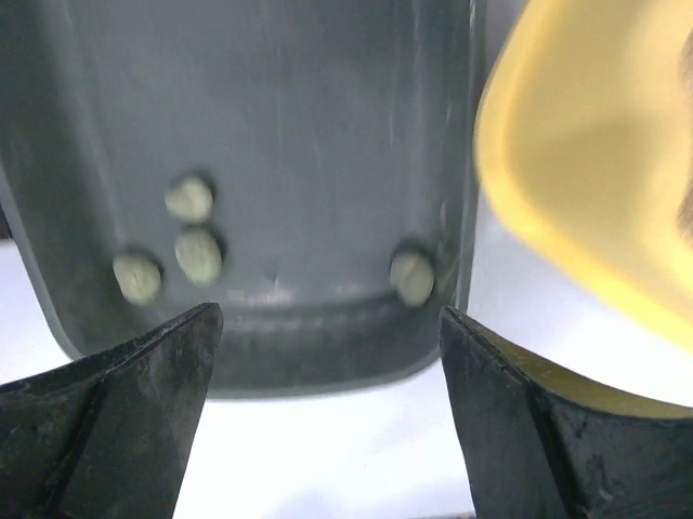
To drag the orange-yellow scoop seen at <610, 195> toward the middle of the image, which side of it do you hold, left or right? left
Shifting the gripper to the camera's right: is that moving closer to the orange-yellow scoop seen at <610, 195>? yes
